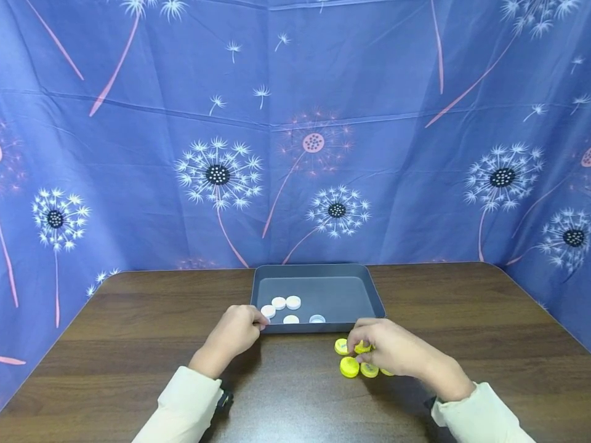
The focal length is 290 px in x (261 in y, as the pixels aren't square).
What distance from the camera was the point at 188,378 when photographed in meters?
0.385

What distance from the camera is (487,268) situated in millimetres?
760

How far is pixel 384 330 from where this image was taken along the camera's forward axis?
16.72 inches

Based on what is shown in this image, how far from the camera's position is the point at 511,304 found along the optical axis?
2.133ft

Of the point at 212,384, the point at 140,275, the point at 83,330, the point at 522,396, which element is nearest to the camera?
the point at 212,384

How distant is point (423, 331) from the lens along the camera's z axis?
576 millimetres

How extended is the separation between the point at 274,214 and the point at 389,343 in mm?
376

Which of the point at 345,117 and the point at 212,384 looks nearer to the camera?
the point at 212,384

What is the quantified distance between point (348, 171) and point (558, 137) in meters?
0.451

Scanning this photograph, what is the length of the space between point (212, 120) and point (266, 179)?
164 mm

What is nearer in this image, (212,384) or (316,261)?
(212,384)

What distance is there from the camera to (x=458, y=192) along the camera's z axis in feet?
2.209

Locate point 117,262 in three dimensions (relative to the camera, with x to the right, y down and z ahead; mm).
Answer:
(-457, 116, 723)

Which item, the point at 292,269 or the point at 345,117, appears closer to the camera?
the point at 345,117

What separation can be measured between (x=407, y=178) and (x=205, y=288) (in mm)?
541

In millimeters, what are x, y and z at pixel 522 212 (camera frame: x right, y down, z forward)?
(560, -25, 717)

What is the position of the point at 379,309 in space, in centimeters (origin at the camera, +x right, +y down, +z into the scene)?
(18.3, 21.4, 62.8)

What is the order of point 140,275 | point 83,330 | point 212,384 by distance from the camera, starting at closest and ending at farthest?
point 212,384
point 83,330
point 140,275

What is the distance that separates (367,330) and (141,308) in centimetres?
49.2

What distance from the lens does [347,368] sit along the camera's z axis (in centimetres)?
49.2

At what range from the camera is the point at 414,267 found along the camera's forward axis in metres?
0.761

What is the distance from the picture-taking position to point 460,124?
577mm

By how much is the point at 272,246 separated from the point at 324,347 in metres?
0.281
